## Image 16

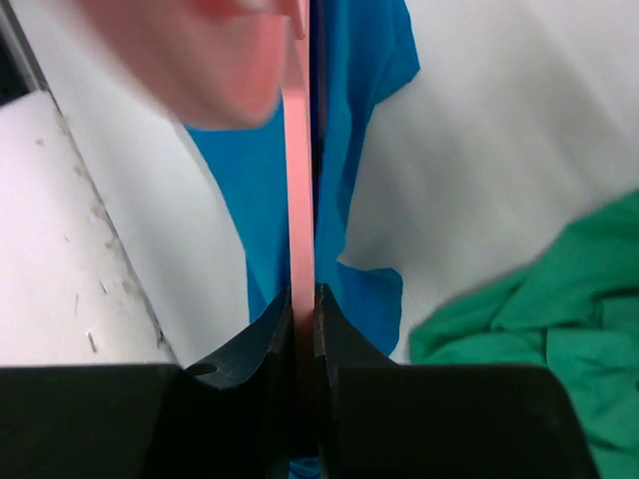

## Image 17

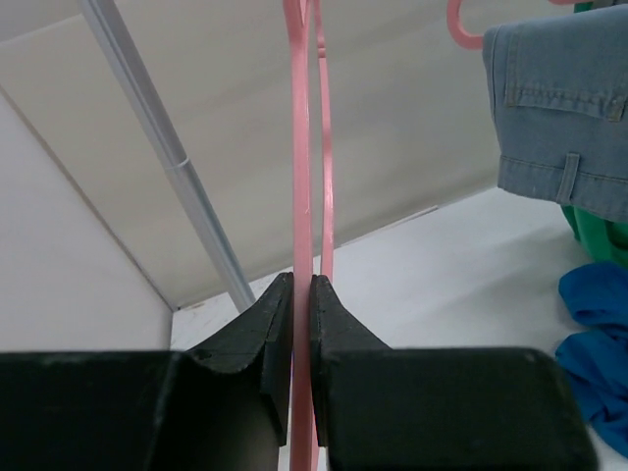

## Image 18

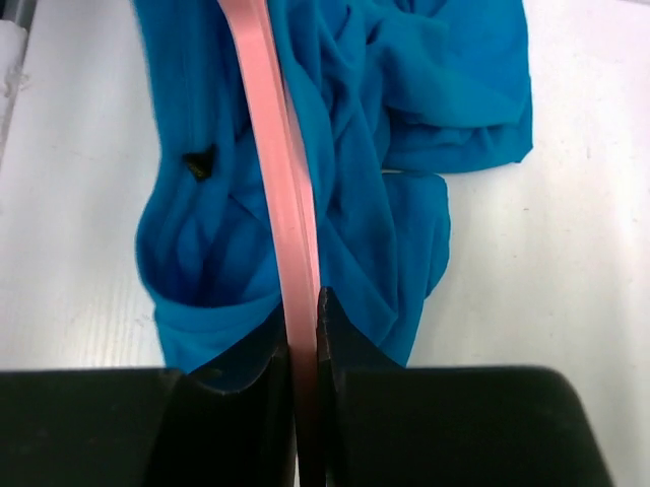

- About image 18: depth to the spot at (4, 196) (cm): 24
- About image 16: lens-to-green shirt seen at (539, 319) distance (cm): 33
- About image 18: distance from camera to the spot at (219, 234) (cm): 22
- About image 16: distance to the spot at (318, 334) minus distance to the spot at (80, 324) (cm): -24
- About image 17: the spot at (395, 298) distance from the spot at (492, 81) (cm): 39
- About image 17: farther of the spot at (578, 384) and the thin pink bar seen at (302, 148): spot at (578, 384)
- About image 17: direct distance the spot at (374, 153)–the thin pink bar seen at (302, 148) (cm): 64
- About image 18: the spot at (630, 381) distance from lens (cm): 30
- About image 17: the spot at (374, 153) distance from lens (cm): 78
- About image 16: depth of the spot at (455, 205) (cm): 36
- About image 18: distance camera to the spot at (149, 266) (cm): 20
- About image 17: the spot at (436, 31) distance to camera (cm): 67
